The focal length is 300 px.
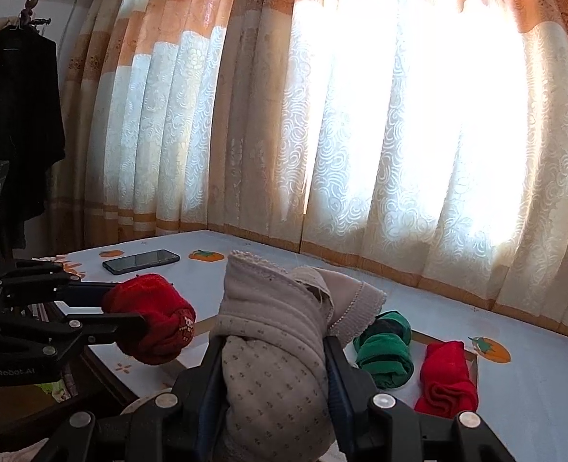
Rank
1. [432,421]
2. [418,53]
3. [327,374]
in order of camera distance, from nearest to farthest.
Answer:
[432,421], [327,374], [418,53]

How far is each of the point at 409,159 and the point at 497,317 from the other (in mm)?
365

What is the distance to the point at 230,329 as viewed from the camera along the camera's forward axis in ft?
0.33

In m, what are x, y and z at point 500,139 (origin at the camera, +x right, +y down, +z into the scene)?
(0.400, -0.183, 0.424)

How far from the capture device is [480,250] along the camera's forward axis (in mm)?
493

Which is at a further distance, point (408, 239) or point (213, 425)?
point (408, 239)

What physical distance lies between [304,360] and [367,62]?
24.53 inches

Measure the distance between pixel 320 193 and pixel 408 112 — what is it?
26.7cm

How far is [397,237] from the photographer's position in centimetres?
59.1

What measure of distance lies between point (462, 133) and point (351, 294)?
50.5 centimetres

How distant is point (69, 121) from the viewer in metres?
1.13

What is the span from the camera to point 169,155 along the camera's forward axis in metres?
0.84

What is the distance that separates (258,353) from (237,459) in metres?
0.04

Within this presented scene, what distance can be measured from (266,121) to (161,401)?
2.305 ft

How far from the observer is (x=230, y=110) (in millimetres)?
742

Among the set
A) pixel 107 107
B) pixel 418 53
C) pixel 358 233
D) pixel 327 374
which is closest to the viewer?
pixel 327 374

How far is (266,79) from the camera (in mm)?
672

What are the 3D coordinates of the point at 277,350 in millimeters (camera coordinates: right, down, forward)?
(-2, 39, 91)

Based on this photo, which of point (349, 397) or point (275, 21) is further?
point (275, 21)

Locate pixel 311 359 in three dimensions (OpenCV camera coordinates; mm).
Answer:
(9, 41, 89)

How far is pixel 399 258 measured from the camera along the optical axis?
23.53 inches

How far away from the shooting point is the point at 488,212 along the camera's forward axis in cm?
46.9

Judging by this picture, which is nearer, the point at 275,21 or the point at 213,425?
the point at 213,425
